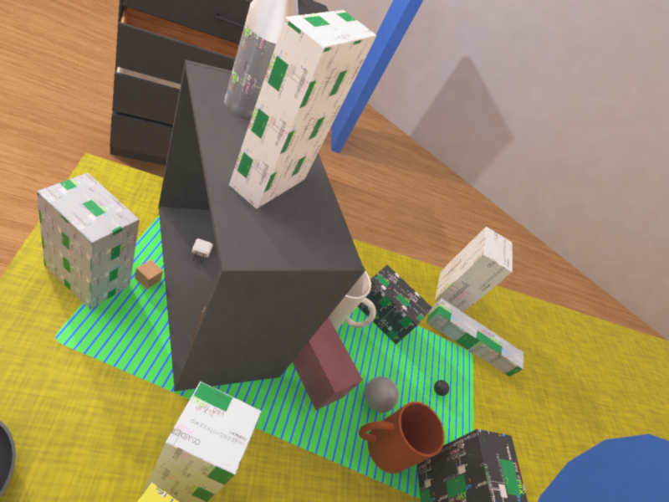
The box at column 204, row 446 is how far from the ball at column 381, row 394? A rough figure will do. Use a full sentence.
=> The distance of the ball at column 381, row 394 from the box at column 204, row 446 is about 35 cm.
The charger at column 201, row 248 is how far from the spot at pixel column 181, row 53? A rough figure will do. Use a full sentence.
=> The distance of the spot at pixel column 181, row 53 from the charger at column 201, row 248 is about 109 cm.
The spot at pixel column 629, row 457 is how far from the spot at pixel column 74, row 193? A rough figure will do. Use a full sentence.
=> The distance of the spot at pixel column 74, row 193 from the spot at pixel column 629, row 457 is about 60 cm.
